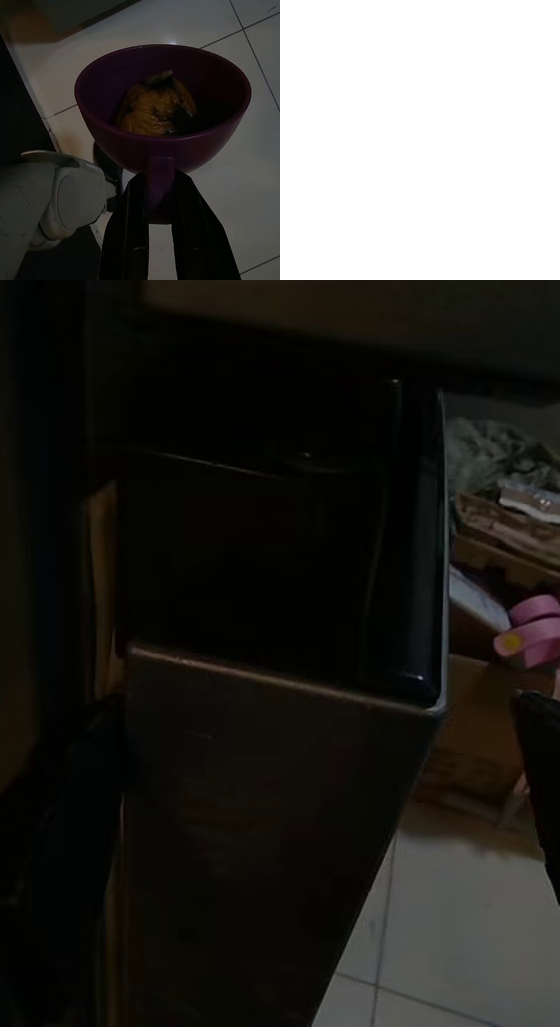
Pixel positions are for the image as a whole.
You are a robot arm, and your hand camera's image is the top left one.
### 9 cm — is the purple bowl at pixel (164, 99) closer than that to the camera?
No.

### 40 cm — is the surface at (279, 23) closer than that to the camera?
No.

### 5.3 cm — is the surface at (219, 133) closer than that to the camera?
No.

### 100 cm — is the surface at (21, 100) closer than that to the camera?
Yes.

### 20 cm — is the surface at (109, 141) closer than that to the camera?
Yes.

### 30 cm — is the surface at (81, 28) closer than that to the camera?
No.

